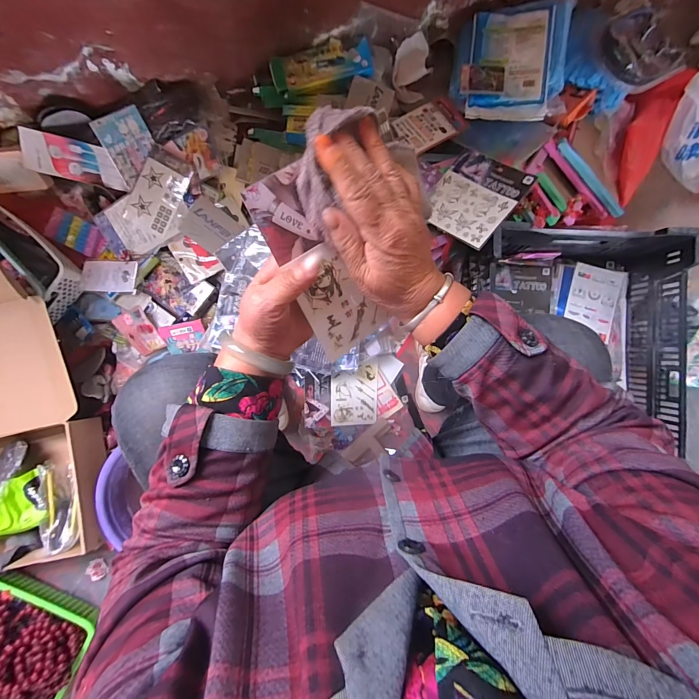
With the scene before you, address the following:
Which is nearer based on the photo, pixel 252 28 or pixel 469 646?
pixel 469 646

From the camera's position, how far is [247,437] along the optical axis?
30.4 centimetres

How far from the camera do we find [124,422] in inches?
13.74

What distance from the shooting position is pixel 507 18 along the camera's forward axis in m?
0.686

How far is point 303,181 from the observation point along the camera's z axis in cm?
24.7

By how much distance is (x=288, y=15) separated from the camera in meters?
0.637

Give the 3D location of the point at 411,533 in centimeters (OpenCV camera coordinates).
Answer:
(4.5, 13.1, 24.4)

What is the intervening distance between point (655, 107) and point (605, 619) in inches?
44.35

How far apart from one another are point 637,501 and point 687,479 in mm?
45

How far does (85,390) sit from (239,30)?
30.86 inches

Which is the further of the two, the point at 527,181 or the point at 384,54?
the point at 384,54

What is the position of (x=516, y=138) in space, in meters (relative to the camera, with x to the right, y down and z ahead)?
(0.349, -0.441, 0.714)

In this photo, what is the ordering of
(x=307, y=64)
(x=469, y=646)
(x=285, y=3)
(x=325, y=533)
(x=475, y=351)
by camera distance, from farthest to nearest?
(x=307, y=64) > (x=285, y=3) > (x=475, y=351) > (x=325, y=533) > (x=469, y=646)

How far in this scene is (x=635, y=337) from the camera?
0.800 meters

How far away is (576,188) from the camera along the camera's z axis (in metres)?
0.748

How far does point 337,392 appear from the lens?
0.794m

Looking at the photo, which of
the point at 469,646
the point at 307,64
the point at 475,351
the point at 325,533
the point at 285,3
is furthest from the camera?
the point at 307,64

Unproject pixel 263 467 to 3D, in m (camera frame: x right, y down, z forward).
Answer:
(-0.083, 0.115, 0.332)

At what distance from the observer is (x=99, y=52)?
0.622 m

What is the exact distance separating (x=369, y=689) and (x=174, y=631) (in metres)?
0.134

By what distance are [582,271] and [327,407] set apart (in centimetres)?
66.5

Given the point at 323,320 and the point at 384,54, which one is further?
the point at 384,54

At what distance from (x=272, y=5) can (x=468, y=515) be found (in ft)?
2.785
